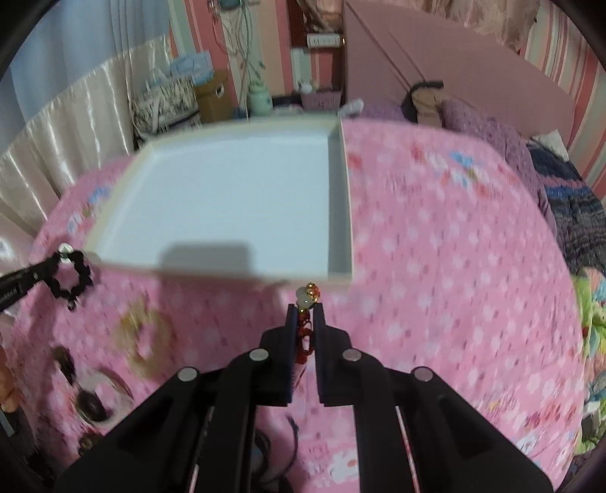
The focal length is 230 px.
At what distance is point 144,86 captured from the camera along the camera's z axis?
23.73 inches

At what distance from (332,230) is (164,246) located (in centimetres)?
18.9

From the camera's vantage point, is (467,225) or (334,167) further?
(334,167)

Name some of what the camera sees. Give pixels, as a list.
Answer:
- red-cord bracelet (303, 334)

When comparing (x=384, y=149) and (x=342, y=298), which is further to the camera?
(x=384, y=149)

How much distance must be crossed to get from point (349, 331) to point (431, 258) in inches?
4.24

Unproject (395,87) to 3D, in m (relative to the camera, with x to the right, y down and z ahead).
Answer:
(0.414, -0.725, 0.803)

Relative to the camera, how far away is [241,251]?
227 millimetres

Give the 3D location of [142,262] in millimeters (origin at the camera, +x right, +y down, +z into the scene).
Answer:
(-189, 16, 227)

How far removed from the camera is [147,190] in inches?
11.37

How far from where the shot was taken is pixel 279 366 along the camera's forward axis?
2.76 inches

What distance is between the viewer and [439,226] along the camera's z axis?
22.1 centimetres

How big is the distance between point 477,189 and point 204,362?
1.247 ft

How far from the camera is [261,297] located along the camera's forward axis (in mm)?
202

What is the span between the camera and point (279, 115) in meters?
0.941

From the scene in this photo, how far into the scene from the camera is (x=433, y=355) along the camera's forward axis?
6.35 inches

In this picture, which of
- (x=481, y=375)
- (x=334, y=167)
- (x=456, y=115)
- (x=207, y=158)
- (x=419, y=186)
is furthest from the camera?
(x=456, y=115)

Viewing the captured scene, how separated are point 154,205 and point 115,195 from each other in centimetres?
7.9
